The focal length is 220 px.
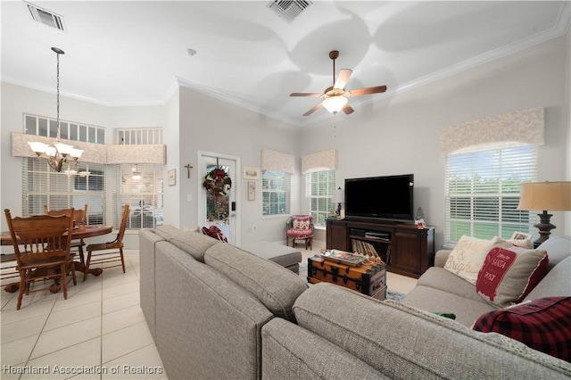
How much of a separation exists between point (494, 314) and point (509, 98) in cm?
367

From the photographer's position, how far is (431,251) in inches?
131

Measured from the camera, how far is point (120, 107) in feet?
14.9

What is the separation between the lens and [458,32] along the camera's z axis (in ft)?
8.70

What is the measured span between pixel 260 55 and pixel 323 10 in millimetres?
1073

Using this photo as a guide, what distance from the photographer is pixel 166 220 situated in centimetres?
434

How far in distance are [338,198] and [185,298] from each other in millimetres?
4056

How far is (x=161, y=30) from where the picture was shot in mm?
2666

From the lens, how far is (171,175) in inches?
161

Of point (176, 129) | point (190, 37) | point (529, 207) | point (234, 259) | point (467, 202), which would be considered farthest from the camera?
point (176, 129)

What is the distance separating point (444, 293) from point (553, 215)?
2.33 m

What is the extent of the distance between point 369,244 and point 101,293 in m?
3.96

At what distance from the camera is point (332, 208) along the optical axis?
496 cm

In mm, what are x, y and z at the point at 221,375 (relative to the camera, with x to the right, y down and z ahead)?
(-233, 678, 800)

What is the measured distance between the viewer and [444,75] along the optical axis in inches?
136

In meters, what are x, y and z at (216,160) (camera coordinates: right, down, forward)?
(-1.36, -0.59, 4.32)

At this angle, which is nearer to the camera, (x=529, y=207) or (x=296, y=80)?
(x=529, y=207)

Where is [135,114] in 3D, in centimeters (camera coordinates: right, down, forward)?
(-313, -157, 457)

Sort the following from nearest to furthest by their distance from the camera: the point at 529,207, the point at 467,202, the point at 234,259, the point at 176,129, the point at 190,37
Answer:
the point at 234,259, the point at 529,207, the point at 190,37, the point at 467,202, the point at 176,129

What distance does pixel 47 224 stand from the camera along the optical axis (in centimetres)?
241

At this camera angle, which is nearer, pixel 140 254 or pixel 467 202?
pixel 140 254

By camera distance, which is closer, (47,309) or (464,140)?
(47,309)

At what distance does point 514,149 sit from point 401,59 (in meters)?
1.93
